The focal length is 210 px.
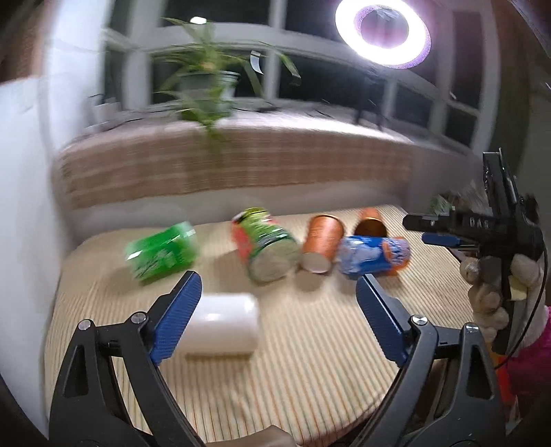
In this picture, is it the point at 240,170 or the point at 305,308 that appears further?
the point at 240,170

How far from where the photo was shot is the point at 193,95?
0.402 m

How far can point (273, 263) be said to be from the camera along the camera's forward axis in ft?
0.976

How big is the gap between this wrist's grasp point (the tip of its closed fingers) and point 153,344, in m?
0.086

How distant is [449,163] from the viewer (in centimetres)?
63.5

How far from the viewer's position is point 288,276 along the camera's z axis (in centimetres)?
33.5

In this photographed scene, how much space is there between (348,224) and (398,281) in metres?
0.185

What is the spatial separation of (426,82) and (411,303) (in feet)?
6.191

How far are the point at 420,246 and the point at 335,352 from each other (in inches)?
13.72

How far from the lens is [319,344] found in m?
0.237

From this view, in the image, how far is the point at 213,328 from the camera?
0.607 feet

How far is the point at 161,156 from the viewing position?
0.347 meters

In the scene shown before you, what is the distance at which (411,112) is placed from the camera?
1326 mm

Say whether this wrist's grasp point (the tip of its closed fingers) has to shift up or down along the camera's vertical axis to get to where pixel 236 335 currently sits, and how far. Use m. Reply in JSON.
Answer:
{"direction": "down", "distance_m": 0.083}

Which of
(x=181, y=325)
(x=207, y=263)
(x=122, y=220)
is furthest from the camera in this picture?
(x=122, y=220)

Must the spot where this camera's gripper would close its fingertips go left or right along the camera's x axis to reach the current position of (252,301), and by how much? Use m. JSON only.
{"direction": "left", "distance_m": 0.026}

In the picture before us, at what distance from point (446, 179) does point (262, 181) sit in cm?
81.0

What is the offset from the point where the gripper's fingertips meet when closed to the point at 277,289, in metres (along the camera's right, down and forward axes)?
(0.002, 0.073, 0.181)

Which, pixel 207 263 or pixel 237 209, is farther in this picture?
pixel 237 209

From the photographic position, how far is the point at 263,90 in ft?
3.314

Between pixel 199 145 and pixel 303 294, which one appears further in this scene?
pixel 199 145

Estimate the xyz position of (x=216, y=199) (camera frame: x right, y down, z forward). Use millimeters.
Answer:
(-128, -41, 443)

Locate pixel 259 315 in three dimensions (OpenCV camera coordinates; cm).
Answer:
(-2.2, 13.4, 27.0)

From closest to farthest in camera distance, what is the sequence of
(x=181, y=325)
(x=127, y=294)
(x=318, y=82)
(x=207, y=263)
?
(x=181, y=325) < (x=127, y=294) < (x=207, y=263) < (x=318, y=82)

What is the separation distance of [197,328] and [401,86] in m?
1.804

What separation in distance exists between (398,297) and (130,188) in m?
0.545

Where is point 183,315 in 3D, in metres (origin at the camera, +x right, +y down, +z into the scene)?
(-0.044, 0.047, 0.087)
